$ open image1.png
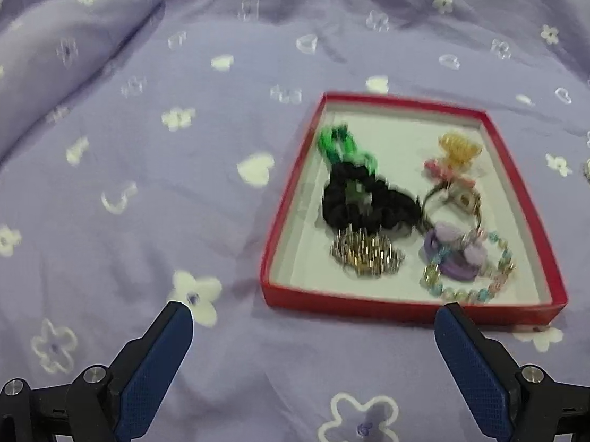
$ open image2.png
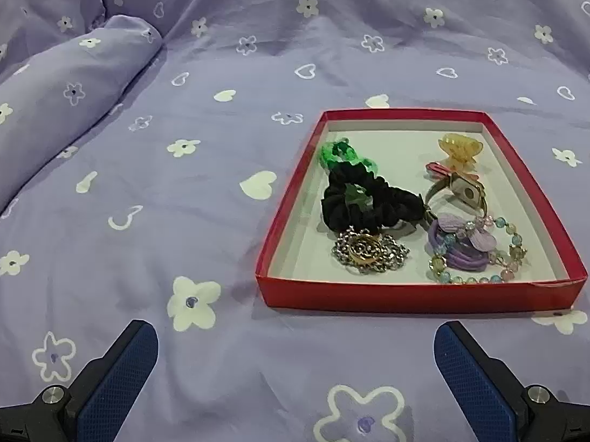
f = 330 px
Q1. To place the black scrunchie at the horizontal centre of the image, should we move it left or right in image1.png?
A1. left

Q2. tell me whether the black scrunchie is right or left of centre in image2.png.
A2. right

